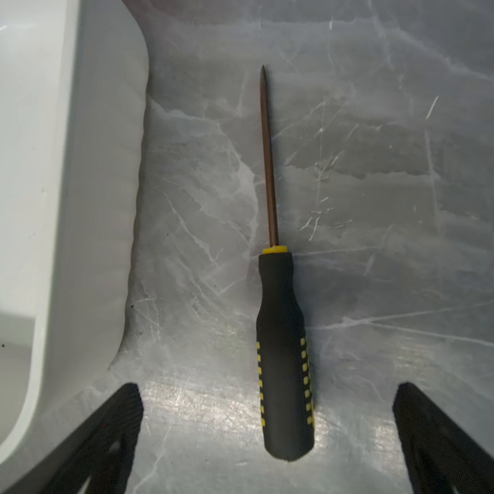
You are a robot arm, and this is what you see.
[request] From the tips of the fingers, how far is it to the screwdriver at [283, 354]?
[reply] 0.038m
